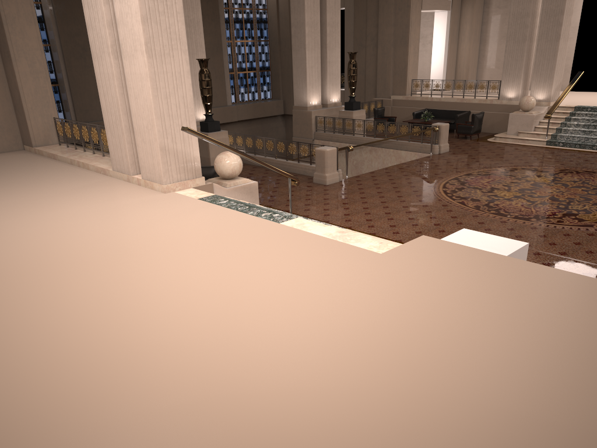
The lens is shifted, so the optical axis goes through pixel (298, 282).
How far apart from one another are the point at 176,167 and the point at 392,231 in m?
3.73

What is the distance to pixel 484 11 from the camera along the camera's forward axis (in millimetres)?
22774

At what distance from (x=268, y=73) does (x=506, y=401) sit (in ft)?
82.6

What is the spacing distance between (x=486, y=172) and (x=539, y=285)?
29.5 ft

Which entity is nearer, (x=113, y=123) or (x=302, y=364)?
(x=302, y=364)

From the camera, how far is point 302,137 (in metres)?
18.6

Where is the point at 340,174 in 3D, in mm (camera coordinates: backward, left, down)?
(-12315, -999, -2595)

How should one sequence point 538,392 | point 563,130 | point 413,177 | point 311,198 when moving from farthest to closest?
point 563,130 > point 413,177 > point 311,198 > point 538,392

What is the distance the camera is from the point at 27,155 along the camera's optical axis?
452 inches

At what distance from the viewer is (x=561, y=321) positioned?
12.7 feet

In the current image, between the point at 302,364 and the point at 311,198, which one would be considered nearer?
the point at 302,364

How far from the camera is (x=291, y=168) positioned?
13.4 m

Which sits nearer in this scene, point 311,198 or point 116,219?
point 116,219

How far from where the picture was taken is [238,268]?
5045 mm

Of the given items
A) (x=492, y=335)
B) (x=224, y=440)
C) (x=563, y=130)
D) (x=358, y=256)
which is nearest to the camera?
(x=224, y=440)

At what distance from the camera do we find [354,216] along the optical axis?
9.75m

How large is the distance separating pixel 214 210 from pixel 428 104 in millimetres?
15389

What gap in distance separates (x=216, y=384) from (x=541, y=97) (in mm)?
17317

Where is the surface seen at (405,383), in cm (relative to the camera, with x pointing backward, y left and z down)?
(-323, -67, 63)

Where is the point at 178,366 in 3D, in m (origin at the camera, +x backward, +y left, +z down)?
(-3.50, 0.82, 0.57)

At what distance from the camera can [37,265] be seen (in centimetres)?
530

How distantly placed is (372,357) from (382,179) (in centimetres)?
949

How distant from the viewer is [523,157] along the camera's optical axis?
14.1m
